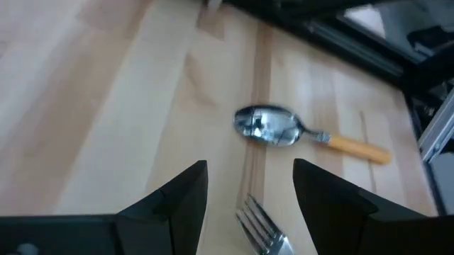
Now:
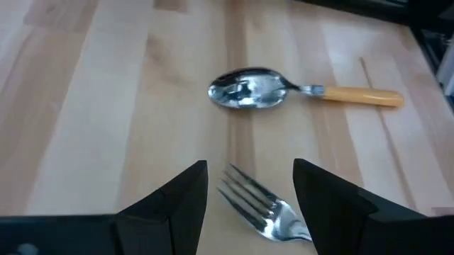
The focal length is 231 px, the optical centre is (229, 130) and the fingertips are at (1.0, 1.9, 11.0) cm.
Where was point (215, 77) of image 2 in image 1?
[240, 105]
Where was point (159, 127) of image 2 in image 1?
[185, 145]
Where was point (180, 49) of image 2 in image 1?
[213, 73]
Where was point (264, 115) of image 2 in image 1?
[276, 151]
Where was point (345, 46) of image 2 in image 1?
[351, 99]
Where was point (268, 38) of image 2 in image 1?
[289, 78]
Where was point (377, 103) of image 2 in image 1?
[369, 157]
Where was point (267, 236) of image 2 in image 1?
out of view
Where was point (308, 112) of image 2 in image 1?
[314, 156]
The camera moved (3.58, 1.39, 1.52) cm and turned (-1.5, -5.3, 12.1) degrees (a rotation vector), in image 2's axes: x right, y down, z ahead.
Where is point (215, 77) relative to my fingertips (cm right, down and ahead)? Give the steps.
Same point in image 1: (240, 105)
Lens distortion: small
Without the rotation = (240, 105) rotated by (1.5, 5.3, -12.1) degrees = (255, 95)
Parallax in x = 255 - 215 = 40 px
Pixels from centre = 255 - 229 = 26 px
Depth = (focal length * move right - pixels from centre * move ahead) / parallax = (231 * 3.58 - 26 * 1.52) / 40 = (826.98 - 39.52) / 40 = 787.46 / 40 = 19.7 cm
Right of the camera = (x - centre x) * depth / focal length = (215 - 229) * 19.7 / 231 = -1.2 cm
Down from the camera = (y - centre y) * depth / focal length = (77 - 130) * 19.7 / 231 = -4.5 cm
Offset = (right, down, depth) - fingertips = (-1.2, -4.5, 19.7) - (1.0, 1.9, 11.0) = (-2.2, -6.4, 8.7) cm
Would closing now pinch that exact spot? no
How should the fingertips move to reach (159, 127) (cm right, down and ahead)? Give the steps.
Same point in image 1: (185, 145)
Lens distortion: small
Without the rotation = (185, 145) rotated by (1.5, 5.3, -12.1) degrees = (210, 145)
Parallax in x = 210 - 159 = 51 px
Pixels from centre = 210 - 229 = -19 px
Depth = (focal length * move right - pixels from centre * move ahead) / parallax = (231 * 3.58 - (-19) * 1.52) / 51 = (826.98 - (-28.88)) / 51 = 855.86 / 51 = 16.8 cm
Right of the camera = (x - centre x) * depth / focal length = (159 - 229) * 16.8 / 231 = -5.1 cm
Down from the camera = (y - centre y) * depth / focal length = (127 - 130) * 16.8 / 231 = -0.2 cm
Offset = (right, down, depth) - fingertips = (-5.1, -0.2, 16.8) - (1.0, 1.9, 11.0) = (-6.1, -2.1, 5.8) cm
Would closing now pinch that exact spot? no
